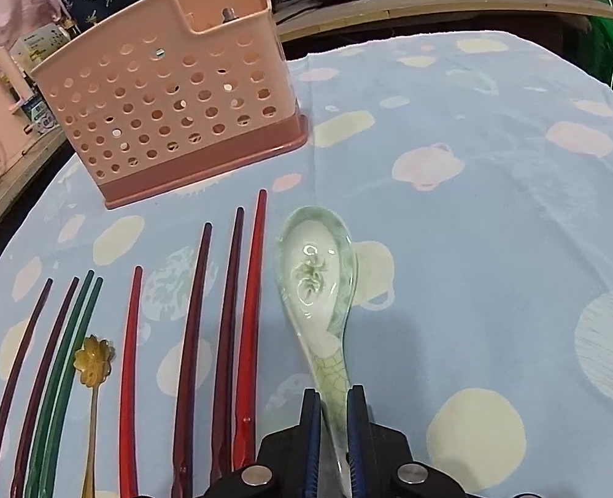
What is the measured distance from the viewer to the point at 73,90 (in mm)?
230

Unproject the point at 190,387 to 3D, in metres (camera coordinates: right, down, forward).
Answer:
(-0.051, 0.057, 0.150)

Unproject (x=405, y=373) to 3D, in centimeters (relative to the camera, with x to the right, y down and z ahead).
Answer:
(3.5, 4.4, 12.8)

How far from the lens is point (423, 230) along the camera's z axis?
0.173 metres

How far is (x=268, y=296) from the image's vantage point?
0.173 meters

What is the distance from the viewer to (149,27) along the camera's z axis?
205mm

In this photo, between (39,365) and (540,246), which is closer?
(540,246)

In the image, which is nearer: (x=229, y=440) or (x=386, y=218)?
(x=229, y=440)

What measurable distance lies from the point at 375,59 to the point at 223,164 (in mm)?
232

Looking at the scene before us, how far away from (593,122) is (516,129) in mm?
68

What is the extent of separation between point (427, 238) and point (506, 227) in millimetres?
38

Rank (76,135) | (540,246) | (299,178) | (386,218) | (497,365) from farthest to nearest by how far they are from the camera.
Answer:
1. (76,135)
2. (299,178)
3. (386,218)
4. (540,246)
5. (497,365)

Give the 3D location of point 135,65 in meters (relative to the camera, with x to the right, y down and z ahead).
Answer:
(-0.118, -0.130, 0.223)

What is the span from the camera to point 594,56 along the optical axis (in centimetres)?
59.2

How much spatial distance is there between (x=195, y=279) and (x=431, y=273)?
118 millimetres

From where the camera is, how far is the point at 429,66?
1.101ft

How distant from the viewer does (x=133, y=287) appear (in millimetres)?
211

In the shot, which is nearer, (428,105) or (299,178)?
(299,178)

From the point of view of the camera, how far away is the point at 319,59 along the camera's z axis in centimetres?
43.9

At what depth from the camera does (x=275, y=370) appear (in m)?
0.145

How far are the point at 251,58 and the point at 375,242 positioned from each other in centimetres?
15.6

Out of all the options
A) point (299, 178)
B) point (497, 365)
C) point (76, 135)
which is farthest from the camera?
point (76, 135)

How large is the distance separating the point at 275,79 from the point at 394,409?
0.221m
